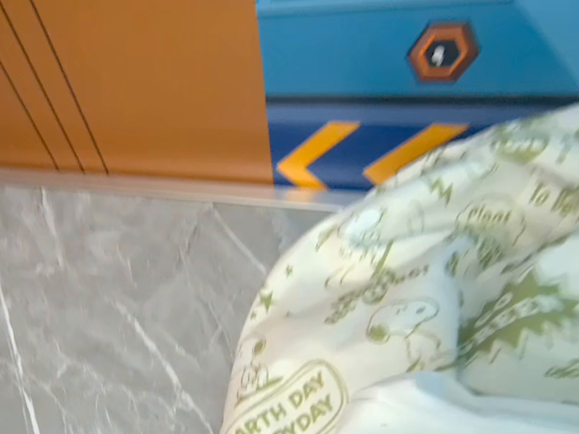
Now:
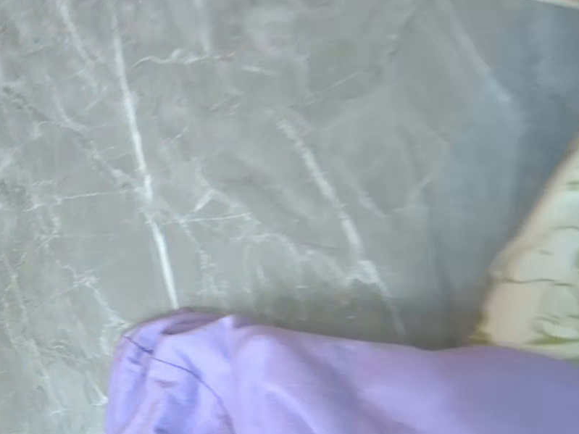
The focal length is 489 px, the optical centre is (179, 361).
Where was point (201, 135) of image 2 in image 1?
[58, 322]
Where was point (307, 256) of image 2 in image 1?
[142, 397]
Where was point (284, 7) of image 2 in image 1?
[113, 229]
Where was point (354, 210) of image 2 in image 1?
[173, 358]
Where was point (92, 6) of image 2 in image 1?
out of view
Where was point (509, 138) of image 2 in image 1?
hidden
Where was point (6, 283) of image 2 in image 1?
out of view
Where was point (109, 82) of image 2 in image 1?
out of view
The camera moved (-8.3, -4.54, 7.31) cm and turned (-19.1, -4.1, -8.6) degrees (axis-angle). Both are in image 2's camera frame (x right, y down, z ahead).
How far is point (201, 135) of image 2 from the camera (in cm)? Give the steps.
Match in image 1: (58, 322)
Lens distortion: small, but non-square pixels can throw off triangulation
Depth by eye ≈ 37.0 cm
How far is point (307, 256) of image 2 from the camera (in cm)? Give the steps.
Match in image 1: (142, 397)
Lens distortion: small
Without the rotation = (142, 397) rotated by (19.1, 4.1, 8.6) degrees = (184, 228)
Parallax in x = 184 - 307 = -123 px
Pixels from centre = 184 - 179 = 5 px
Depth = (focal length × move right - pixels from centre × move ahead) / parallax = (489 × (-8.3) - 5 × 7.31) / (-123) = (-4058.7 - 36.55) / (-123) = -4095.25 / (-123) = 33.3 cm
